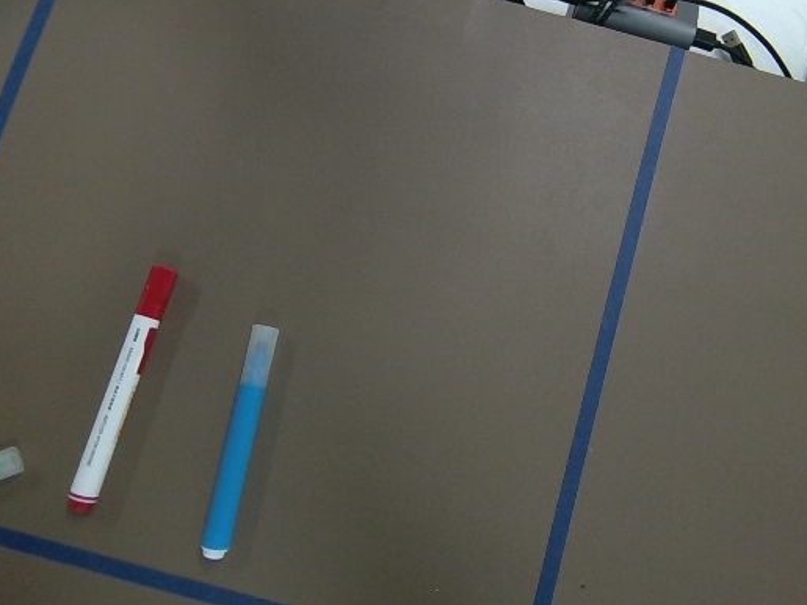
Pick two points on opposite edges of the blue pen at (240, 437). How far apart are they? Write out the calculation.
Physical size ≈ 13.3 cm
Opposite edges: (213, 558), (266, 326)
Size in the image = √((266 − 213)² + (558 − 326)²) = 238 px
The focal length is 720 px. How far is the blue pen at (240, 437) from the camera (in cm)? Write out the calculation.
Distance = focal length × physical size ÷ size in the image = 720 × 13.3 ÷ 238 = 40.2 cm
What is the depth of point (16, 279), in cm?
43.4
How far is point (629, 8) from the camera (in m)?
0.555
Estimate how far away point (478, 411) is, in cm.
43.6
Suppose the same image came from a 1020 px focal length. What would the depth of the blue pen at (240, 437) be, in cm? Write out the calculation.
Distance = focal length × physical size ÷ size in the image = 1020 × 13.3 ÷ 238 = 57.0 cm
